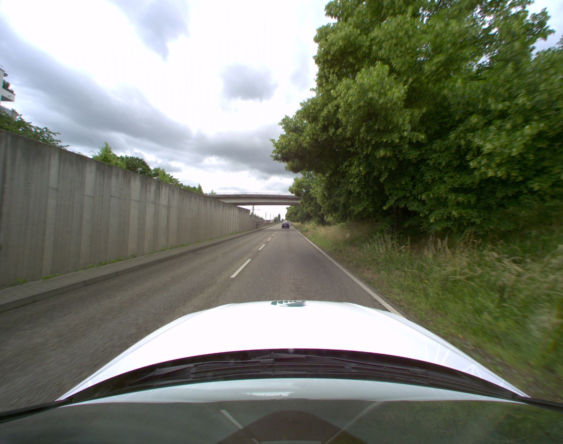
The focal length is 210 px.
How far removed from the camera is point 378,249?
7.30 meters

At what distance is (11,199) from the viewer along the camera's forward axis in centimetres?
458

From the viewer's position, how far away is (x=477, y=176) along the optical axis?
437 centimetres

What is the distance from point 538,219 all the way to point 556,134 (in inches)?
94.9

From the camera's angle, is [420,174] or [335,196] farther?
[335,196]

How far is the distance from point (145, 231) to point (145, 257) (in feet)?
4.28

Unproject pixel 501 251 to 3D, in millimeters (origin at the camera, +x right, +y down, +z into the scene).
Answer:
(4630, 645, 4514)

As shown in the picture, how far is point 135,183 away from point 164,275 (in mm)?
4438

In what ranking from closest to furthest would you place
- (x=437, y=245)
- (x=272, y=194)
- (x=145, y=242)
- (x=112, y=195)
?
1. (x=437, y=245)
2. (x=112, y=195)
3. (x=145, y=242)
4. (x=272, y=194)

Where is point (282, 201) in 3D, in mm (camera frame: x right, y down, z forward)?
(-460, -3449, 38085)

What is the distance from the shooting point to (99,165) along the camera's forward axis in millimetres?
6716

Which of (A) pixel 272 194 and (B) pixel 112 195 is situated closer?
(B) pixel 112 195

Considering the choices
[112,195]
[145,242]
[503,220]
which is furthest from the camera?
[145,242]

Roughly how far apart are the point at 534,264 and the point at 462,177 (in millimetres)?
2278

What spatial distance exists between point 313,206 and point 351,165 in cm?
1619

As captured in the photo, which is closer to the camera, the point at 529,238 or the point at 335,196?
the point at 529,238

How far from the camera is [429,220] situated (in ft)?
19.8

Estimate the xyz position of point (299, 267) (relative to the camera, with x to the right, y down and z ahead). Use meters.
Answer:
(0.48, 1.57, 7.16)

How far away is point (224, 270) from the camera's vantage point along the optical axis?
22.4ft

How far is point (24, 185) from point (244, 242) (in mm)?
11999

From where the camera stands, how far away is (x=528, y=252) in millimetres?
4015

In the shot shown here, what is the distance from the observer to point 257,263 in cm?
784

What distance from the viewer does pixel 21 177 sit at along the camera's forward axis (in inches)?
189
